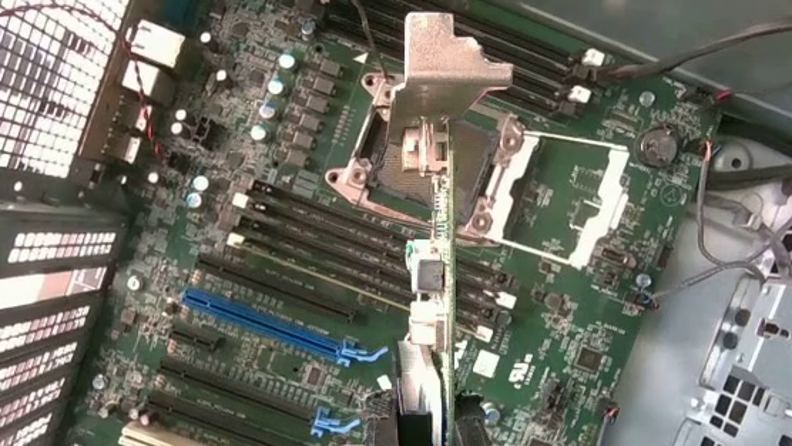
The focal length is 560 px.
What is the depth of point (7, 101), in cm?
21.2
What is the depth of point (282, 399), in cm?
31.0
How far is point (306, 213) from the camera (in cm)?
30.5
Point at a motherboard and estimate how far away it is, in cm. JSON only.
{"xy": [255, 325], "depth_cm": 30.6}
